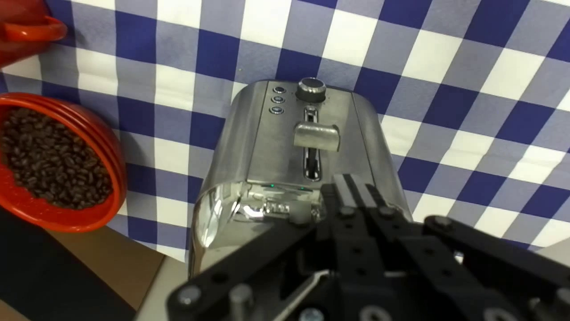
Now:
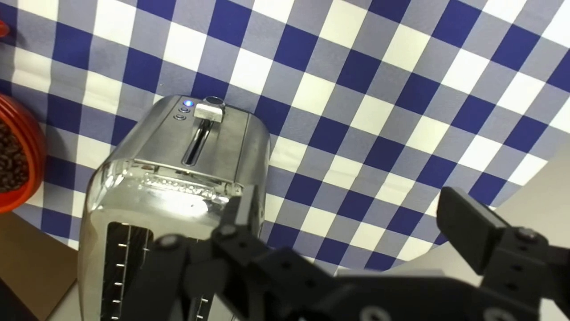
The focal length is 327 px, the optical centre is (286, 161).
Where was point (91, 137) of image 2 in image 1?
[167, 138]
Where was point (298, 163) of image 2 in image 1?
[409, 145]
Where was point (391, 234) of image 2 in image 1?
[526, 218]
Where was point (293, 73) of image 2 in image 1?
[404, 33]
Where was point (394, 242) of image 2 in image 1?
[529, 227]
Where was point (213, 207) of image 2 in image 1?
hidden
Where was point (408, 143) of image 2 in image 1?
[560, 106]
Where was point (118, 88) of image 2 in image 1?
[191, 80]
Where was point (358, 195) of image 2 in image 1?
[486, 175]
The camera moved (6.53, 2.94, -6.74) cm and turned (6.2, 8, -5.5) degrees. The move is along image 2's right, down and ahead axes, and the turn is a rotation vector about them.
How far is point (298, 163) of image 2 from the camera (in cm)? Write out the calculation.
In image 1: (409, 145)
Lens distortion: small
Corrected for the turn = (409, 145) rotated by (-6.2, -8, 5.5) degrees = (359, 190)
Disparity in x = 359 - 298 = 61 px
Pixels from centre = 359 - 286 = 73 px
Depth = (focal length × move right - pixels from centre × move ahead) / disparity = (327 × 6.53 - 73 × (-6.74)) / 61 = (2135.31 - (-492.02)) / 61 = 2627.33 / 61 = 43.1 cm
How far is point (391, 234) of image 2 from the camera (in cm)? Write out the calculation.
In image 1: (526, 218)
Lens distortion: small
Corrected for the turn = (526, 218) rotated by (-6.2, -8, 5.5) degrees = (460, 268)
Disparity in x = 460 - 391 = 69 px
Pixels from centre = 460 - 286 = 174 px
Depth = (focal length × move right - pixels from centre × move ahead) / disparity = (327 × 6.53 - 174 × (-6.74)) / 69 = (2135.31 - (-1172.76)) / 69 = 3308.07 / 69 = 47.9 cm
